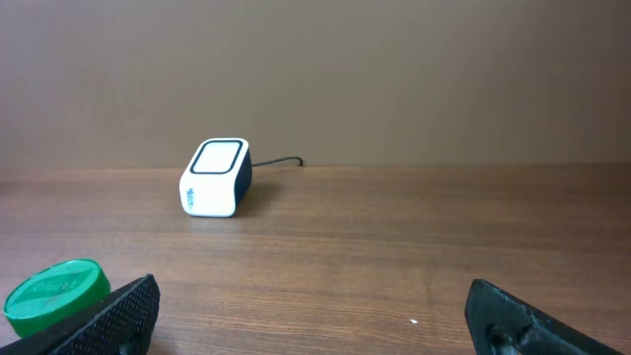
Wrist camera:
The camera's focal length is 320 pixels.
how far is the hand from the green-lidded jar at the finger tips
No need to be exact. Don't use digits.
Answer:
Twenty-five centimetres
